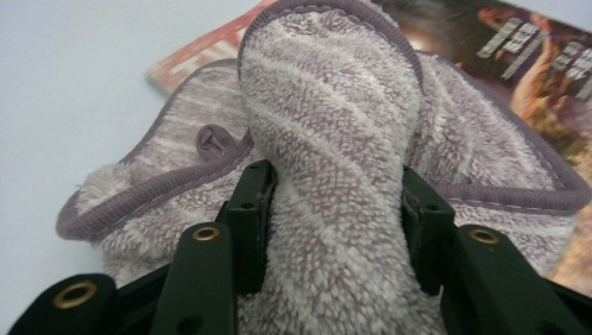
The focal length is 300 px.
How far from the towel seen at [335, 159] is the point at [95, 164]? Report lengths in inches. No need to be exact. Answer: Around 5 in.
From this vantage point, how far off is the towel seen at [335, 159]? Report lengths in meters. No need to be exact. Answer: Around 0.08 m.
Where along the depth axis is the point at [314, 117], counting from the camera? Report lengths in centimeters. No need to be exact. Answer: Around 9 cm.
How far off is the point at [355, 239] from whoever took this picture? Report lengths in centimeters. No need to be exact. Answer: Around 7 cm.
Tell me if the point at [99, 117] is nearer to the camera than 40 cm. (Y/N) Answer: Y.
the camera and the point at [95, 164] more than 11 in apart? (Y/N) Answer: N.
